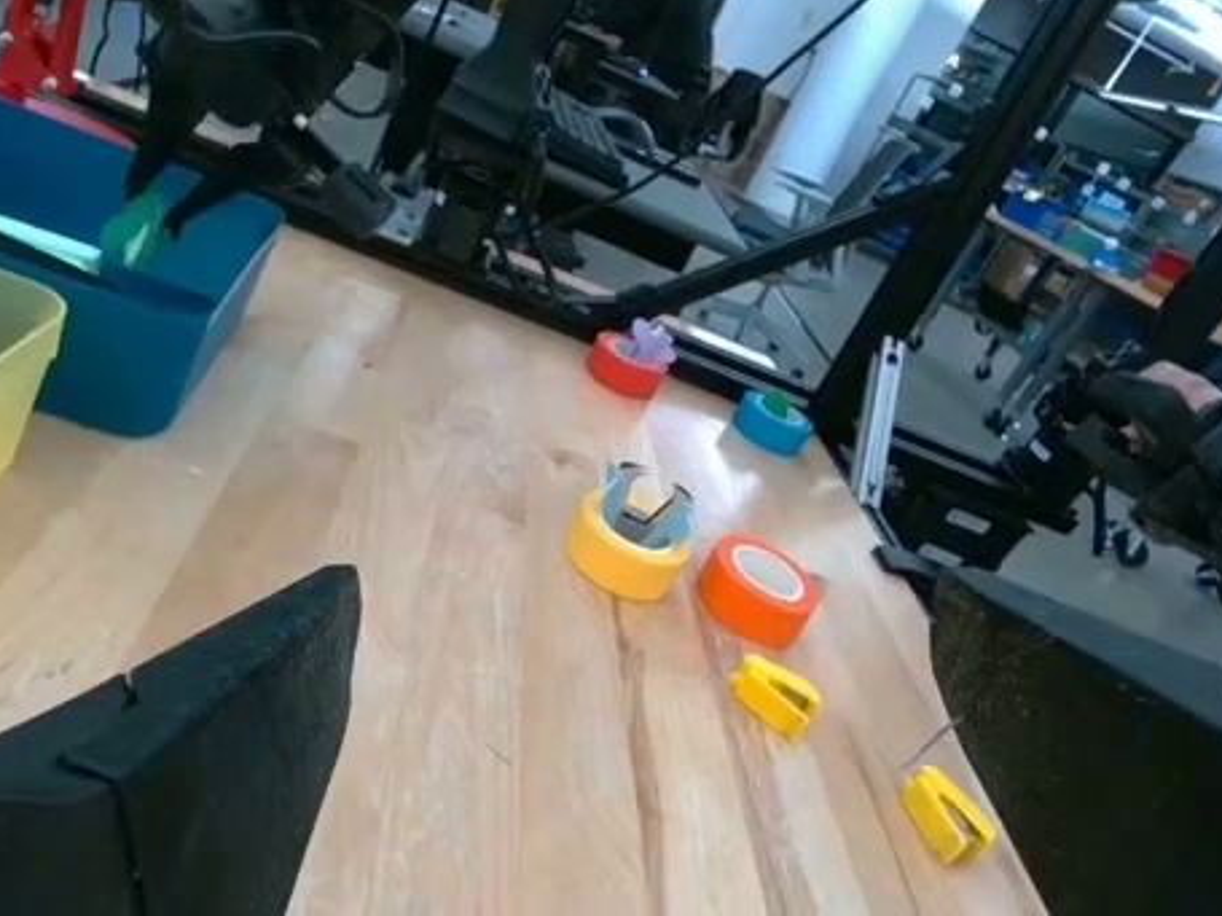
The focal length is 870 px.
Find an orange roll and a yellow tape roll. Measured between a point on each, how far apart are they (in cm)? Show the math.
Orange roll: at (756, 584), depth ≈ 44.7 cm
Yellow tape roll: at (637, 570), depth ≈ 42.9 cm
Difference across the image ≈ 6.3 cm
Depth difference = 44.7 − 42.9 = 1.8 cm
Straight-line distance = √(difference across the image² + depth difference²) = √(6.3² + 1.8²) = 6.6 cm
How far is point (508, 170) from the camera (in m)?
0.677
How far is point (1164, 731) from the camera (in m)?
0.068
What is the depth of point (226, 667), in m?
0.077
